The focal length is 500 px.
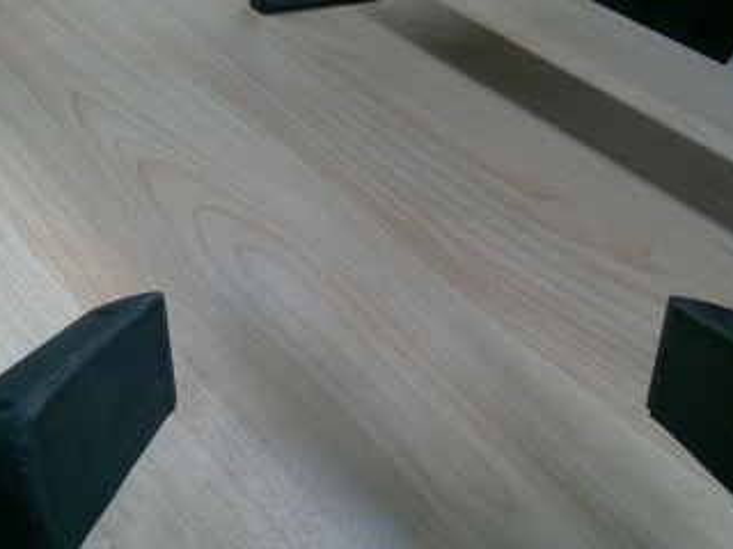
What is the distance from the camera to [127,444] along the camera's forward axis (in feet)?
0.263

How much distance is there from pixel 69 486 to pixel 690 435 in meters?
0.097

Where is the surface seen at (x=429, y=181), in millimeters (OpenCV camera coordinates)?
(42, -62, 333)

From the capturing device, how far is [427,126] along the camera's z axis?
1.253ft

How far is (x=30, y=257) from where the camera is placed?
22.2 cm

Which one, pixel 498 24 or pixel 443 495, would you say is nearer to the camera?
pixel 443 495

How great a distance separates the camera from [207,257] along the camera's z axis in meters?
0.246

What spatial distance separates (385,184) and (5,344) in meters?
0.217

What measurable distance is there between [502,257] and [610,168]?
0.179 m

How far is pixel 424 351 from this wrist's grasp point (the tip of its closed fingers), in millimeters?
131

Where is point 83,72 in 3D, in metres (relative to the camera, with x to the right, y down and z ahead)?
(-0.187, -0.134, 0.327)

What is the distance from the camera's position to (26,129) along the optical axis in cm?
27.7

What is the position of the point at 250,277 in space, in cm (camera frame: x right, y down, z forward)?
(-5.7, 0.2, 24.4)

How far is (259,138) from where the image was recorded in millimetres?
323

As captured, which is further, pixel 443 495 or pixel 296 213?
pixel 296 213

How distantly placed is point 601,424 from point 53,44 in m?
0.413

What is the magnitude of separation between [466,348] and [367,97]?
23.4 cm

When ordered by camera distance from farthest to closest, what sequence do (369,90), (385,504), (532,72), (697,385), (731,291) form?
1. (532,72)
2. (369,90)
3. (731,291)
4. (385,504)
5. (697,385)

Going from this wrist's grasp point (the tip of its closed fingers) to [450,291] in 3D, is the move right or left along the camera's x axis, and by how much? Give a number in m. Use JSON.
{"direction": "right", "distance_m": 0.036}

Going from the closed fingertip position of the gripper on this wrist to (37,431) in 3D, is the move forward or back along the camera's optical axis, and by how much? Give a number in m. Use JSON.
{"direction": "back", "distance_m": 0.053}

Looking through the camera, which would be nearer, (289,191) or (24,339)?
(24,339)

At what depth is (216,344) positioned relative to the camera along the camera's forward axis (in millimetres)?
215

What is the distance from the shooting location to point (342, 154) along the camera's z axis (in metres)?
0.331

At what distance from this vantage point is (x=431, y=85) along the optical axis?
43.1 centimetres

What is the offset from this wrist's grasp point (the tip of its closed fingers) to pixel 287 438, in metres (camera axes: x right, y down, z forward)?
(-0.040, 0.058, 0.082)

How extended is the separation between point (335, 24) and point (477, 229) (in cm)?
28.4

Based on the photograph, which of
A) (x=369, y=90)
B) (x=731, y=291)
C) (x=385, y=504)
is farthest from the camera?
(x=369, y=90)
